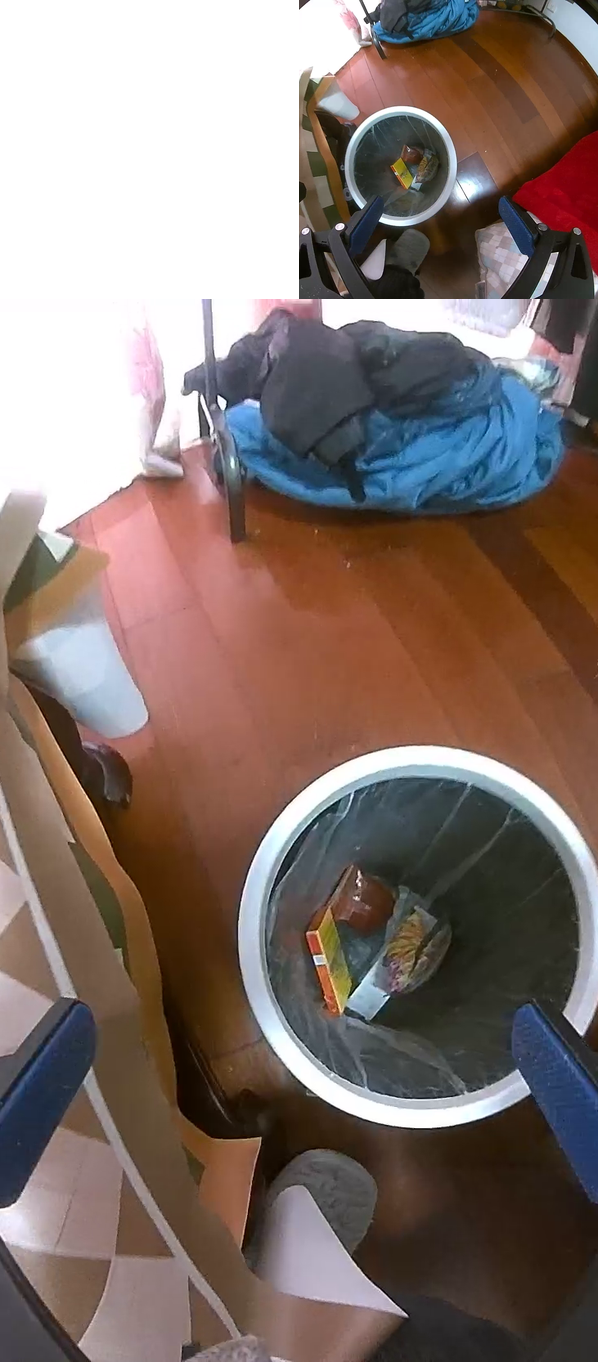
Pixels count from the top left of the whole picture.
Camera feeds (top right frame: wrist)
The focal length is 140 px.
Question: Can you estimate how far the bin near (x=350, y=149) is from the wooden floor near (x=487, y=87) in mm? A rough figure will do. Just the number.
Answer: 583

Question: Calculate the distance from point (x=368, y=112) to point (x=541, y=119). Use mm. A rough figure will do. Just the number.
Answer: 809

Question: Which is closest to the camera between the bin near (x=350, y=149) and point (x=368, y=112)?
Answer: bin near (x=350, y=149)

